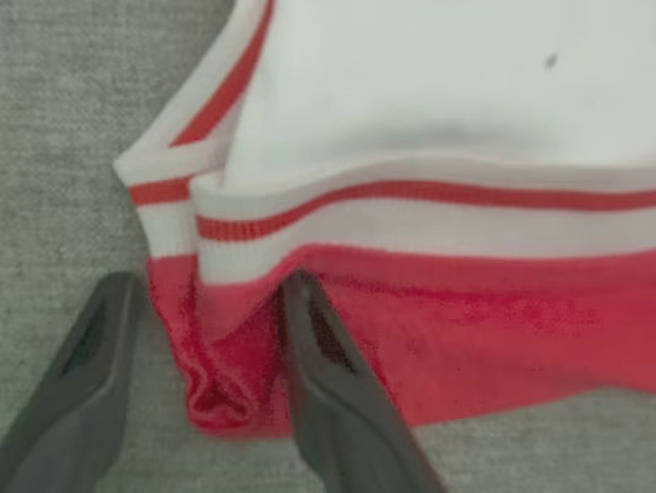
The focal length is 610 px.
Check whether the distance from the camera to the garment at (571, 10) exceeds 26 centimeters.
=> no
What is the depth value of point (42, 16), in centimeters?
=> I'd estimate 8.6 centimeters.
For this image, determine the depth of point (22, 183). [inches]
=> Maybe 3.3 inches.
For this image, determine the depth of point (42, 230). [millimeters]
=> Looks like 86 millimeters.
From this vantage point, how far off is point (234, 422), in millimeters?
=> Depth: 96 millimeters.
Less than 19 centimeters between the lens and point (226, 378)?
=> yes
